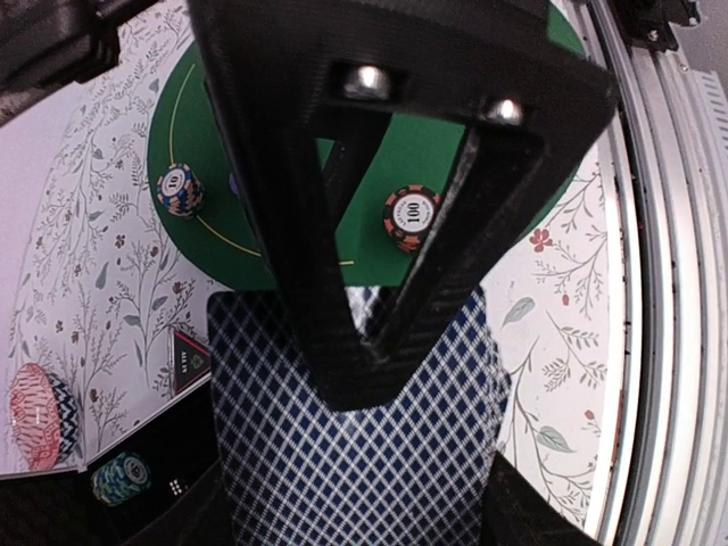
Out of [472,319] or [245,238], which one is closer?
[472,319]

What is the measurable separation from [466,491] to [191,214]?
33.8 centimetres

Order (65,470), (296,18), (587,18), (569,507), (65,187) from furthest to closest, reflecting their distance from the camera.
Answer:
(65,187) → (587,18) → (65,470) → (569,507) → (296,18)

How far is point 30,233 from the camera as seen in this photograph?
428 mm

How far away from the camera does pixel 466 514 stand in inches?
3.05

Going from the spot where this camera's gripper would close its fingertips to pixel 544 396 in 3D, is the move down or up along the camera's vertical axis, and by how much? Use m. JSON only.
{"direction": "down", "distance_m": 0.040}

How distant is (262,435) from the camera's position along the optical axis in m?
0.079

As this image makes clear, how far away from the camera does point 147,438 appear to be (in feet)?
0.926

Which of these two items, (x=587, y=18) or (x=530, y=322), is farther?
(x=587, y=18)

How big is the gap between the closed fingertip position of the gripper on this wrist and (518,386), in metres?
0.196

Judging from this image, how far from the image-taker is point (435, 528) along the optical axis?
77mm

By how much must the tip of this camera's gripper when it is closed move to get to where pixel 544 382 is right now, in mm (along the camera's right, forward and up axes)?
(131, 155, -30)

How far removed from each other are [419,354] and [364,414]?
0.019 m

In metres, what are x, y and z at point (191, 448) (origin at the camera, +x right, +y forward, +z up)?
(-0.140, 0.277, -0.150)

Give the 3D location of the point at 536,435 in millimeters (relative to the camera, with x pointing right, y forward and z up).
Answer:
(125, 240, -119)

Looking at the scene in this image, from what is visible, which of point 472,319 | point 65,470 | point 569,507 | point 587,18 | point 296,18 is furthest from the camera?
point 587,18

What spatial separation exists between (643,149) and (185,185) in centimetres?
40.8

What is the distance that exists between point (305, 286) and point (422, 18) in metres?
0.040

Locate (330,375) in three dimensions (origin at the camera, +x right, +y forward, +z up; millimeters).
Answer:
(-6, 71, -20)

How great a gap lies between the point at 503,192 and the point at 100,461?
1.319 feet

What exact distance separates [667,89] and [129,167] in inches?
23.35

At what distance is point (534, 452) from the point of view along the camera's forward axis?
9.35 inches

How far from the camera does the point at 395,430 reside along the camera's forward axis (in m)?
0.081

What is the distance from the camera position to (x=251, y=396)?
3.12 inches

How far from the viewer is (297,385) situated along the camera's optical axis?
80 millimetres

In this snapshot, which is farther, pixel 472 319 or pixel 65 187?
pixel 65 187

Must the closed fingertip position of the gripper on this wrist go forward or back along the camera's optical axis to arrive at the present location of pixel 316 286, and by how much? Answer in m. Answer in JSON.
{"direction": "back", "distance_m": 0.035}
